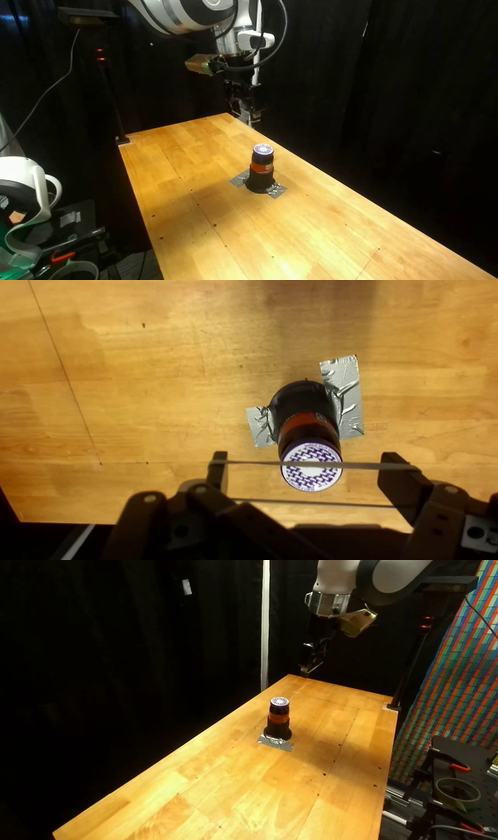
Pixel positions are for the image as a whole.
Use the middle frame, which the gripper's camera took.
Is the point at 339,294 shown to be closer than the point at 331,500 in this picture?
Yes

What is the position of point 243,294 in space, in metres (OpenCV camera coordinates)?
(-0.009, -0.162, 0.364)

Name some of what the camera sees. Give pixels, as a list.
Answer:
- band [359,465]

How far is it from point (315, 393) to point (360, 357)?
7.5 centimetres

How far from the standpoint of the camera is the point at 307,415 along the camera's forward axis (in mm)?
332

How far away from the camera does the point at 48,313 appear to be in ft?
1.340

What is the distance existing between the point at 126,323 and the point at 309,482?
1.070 feet

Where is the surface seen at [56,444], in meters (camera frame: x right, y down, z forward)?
(-0.346, 0.041, 0.512)

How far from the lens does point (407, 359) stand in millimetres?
373

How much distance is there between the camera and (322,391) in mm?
403

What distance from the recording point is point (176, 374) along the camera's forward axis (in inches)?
16.55

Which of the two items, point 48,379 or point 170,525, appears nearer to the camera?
point 170,525

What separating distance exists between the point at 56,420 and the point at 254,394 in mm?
349

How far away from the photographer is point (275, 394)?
0.417m

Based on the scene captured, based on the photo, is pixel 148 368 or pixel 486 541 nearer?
pixel 486 541

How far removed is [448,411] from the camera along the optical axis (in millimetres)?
400

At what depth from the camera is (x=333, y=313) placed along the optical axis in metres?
0.360

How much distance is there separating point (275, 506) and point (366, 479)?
16.7 cm
